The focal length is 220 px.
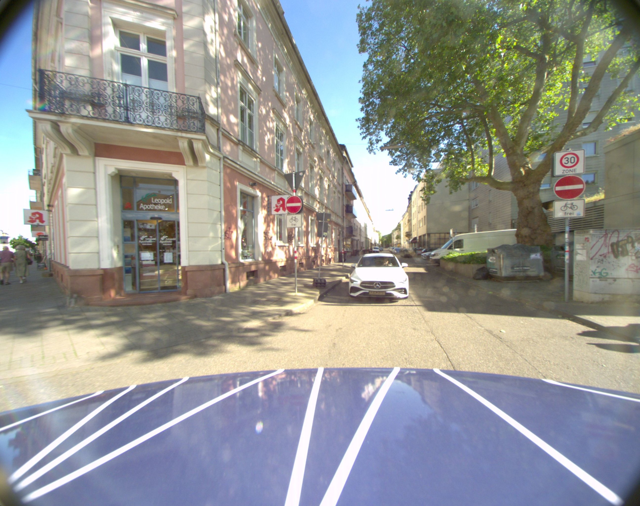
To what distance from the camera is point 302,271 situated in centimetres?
1357

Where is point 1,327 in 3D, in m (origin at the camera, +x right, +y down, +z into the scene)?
(-6.73, 1.51, 4.73)

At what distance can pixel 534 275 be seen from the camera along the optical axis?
9.24m

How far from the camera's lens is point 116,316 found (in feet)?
17.4

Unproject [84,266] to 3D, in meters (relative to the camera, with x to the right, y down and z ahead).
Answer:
(-5.85, 0.28, 5.54)

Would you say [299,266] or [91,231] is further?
[299,266]

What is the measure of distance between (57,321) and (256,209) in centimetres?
618

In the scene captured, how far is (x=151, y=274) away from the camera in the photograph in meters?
6.72

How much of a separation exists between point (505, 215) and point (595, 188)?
6785mm

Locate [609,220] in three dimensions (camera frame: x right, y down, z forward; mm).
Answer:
(16879, -2058, 13173)

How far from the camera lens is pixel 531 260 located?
30.3ft

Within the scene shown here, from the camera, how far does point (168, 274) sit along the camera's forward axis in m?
9.03

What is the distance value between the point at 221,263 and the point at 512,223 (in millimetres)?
27977

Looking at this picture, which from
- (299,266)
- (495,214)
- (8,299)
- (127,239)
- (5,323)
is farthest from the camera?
(495,214)

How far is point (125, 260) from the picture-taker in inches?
253

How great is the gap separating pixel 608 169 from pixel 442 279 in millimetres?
11626

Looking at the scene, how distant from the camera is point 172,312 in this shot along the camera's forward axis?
5.56 metres

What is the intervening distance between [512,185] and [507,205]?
41.6 ft

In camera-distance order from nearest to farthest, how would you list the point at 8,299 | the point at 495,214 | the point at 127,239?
the point at 127,239 < the point at 8,299 < the point at 495,214

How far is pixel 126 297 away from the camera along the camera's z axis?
6443 mm

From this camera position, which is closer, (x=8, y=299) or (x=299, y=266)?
(x=8, y=299)

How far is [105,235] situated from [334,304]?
6.58 metres

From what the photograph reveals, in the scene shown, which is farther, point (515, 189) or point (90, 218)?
point (515, 189)
